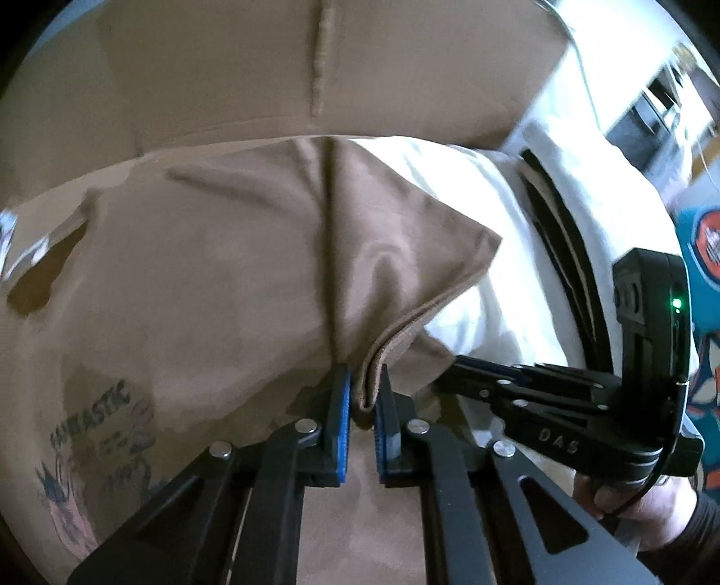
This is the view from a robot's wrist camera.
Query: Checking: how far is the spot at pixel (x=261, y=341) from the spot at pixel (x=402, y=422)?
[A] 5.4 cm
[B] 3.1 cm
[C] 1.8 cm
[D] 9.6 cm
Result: [D] 9.6 cm
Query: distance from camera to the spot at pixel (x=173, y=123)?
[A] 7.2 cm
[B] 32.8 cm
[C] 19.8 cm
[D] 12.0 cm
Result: [C] 19.8 cm
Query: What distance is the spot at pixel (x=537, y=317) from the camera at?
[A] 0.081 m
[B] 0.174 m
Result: [B] 0.174 m
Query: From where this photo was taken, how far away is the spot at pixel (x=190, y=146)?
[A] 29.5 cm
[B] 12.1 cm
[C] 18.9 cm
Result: [C] 18.9 cm
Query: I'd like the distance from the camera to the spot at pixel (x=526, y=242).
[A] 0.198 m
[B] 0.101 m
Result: [A] 0.198 m
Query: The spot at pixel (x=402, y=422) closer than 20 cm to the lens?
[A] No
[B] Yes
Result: [B] Yes
